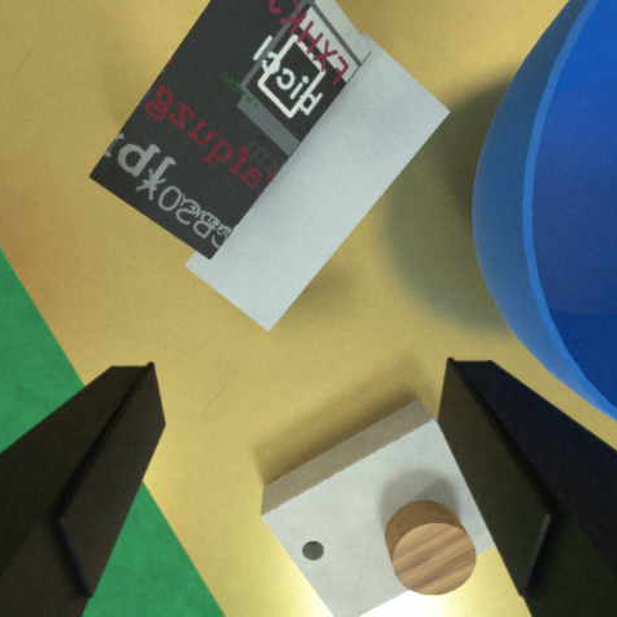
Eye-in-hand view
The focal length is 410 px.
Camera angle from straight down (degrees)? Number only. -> 11
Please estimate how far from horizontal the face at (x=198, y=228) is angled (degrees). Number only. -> 24
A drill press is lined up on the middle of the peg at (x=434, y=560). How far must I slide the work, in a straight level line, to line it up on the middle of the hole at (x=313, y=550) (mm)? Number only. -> 59
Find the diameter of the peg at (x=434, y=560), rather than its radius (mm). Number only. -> 41
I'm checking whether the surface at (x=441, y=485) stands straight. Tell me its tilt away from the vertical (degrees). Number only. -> 90
